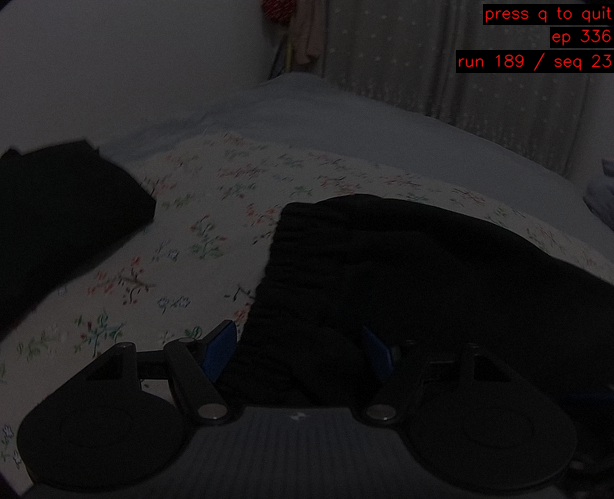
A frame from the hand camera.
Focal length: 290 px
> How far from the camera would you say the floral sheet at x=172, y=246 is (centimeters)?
The depth of the floral sheet at x=172, y=246 is 21.7 centimeters.
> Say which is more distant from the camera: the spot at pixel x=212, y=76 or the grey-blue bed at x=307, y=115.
Of the spot at pixel x=212, y=76 and the grey-blue bed at x=307, y=115, the one farther from the camera is the spot at pixel x=212, y=76.
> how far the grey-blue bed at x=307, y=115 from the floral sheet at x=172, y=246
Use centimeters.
Straight-line distance, the grey-blue bed at x=307, y=115 to the floral sheet at x=172, y=246: 53.9 centimeters.
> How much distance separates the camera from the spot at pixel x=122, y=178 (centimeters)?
The z-distance from the camera to the spot at pixel x=122, y=178 is 21.4 centimeters.
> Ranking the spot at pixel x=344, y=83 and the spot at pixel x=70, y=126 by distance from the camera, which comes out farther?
Comparing the spot at pixel x=70, y=126 and the spot at pixel x=344, y=83, the more distant object is the spot at pixel x=344, y=83.
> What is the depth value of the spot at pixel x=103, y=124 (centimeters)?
The spot at pixel x=103, y=124 has a depth from the camera of 87.2 centimeters.
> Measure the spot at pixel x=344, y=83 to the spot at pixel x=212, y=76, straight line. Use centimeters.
Going straight from the spot at pixel x=344, y=83 to the spot at pixel x=212, y=76 covers 96.9 centimeters.
